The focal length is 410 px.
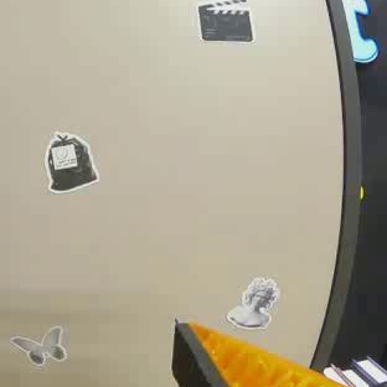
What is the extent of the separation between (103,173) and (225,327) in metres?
0.175

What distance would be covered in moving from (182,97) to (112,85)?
57mm

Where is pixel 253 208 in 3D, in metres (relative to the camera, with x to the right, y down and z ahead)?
(0.047, 0.014, 0.308)

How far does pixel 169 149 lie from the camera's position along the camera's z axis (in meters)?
0.301

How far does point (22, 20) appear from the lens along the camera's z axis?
0.284 m

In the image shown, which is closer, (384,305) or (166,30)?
(166,30)

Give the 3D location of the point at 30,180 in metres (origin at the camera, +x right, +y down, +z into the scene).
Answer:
(-0.127, -0.011, 0.293)

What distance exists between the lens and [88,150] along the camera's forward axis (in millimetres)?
296

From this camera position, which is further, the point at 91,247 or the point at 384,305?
the point at 384,305

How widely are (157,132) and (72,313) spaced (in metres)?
0.179

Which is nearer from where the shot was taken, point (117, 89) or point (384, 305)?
point (117, 89)

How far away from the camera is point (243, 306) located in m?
0.312

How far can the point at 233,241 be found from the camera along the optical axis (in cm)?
30.9

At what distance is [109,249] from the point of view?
0.302m

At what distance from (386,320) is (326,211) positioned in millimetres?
952

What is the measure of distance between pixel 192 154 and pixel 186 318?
0.148m

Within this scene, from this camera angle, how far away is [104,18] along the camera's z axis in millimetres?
291

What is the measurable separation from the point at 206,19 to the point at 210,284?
9.43 inches

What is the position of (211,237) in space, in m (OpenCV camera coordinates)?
(0.015, 0.038, 0.307)

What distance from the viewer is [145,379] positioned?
31.3cm

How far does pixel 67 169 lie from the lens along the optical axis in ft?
0.969
